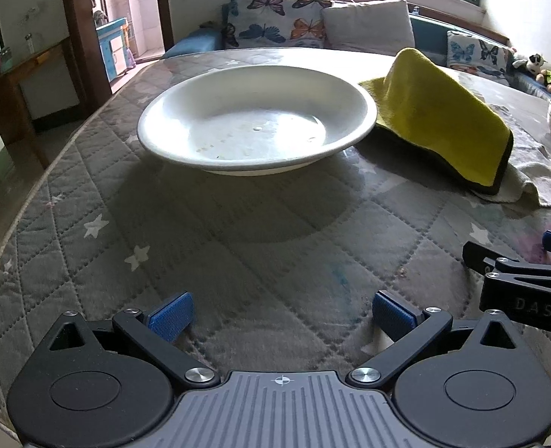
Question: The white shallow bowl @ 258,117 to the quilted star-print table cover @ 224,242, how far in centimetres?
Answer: 16.7 cm

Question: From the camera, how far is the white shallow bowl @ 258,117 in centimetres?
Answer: 29.5 cm

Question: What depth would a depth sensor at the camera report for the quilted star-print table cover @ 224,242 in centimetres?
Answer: 19.0 cm

